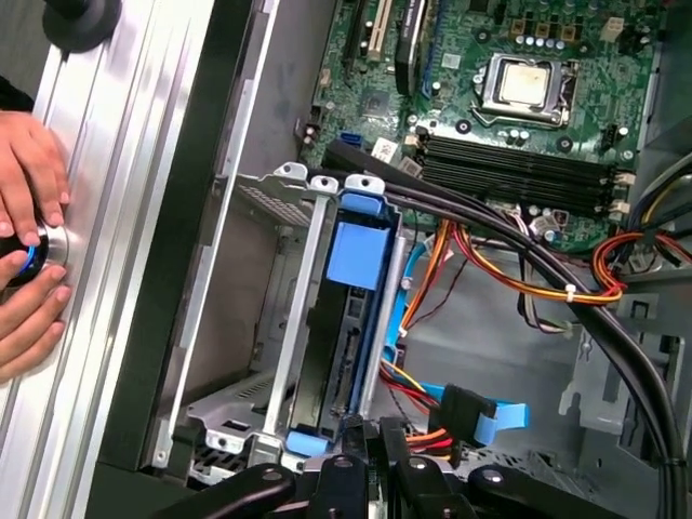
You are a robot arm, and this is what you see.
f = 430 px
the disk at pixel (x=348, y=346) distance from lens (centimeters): 19
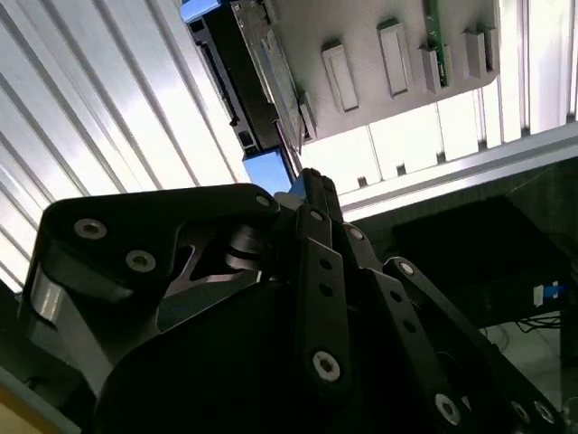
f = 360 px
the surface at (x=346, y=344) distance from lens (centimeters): 7
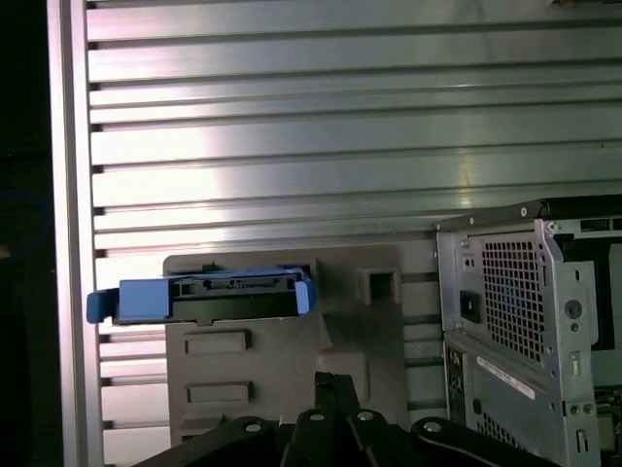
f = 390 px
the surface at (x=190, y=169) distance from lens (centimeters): 36
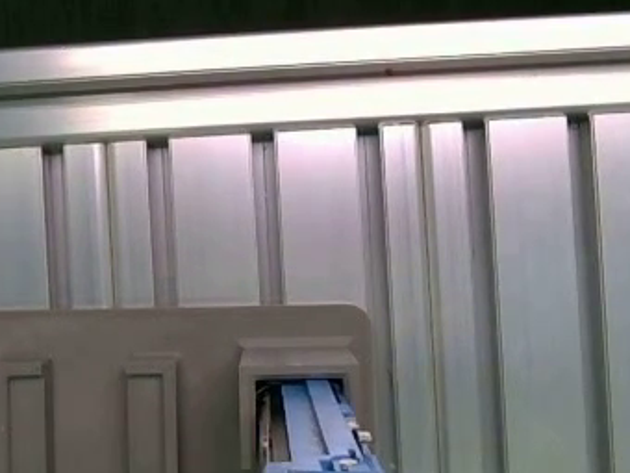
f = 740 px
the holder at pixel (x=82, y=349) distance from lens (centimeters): 26
